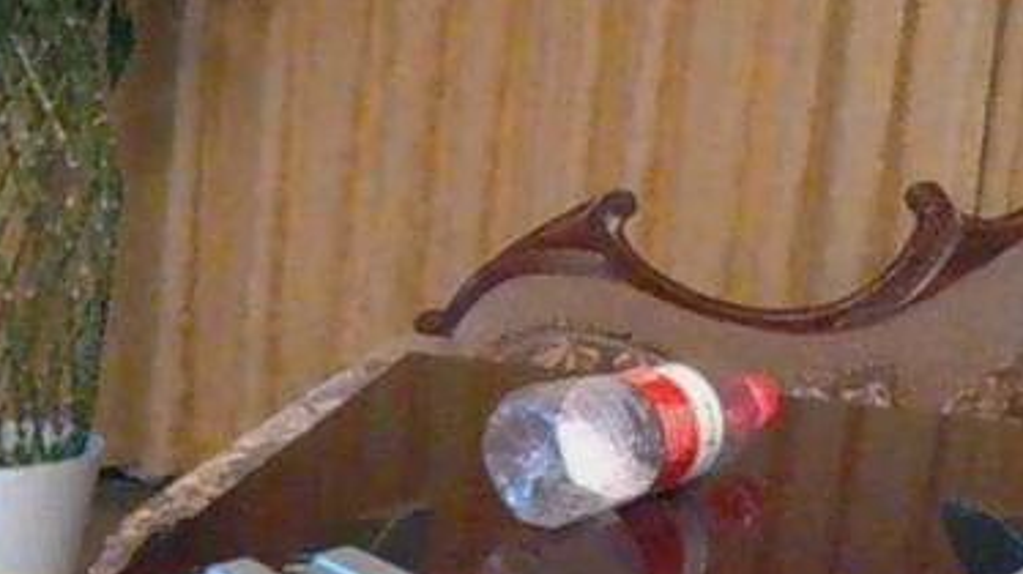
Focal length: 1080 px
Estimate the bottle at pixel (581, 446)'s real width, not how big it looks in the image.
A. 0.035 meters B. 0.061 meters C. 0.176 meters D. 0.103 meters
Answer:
B. 0.061 meters
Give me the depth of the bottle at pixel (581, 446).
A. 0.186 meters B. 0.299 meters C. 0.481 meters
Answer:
C. 0.481 meters
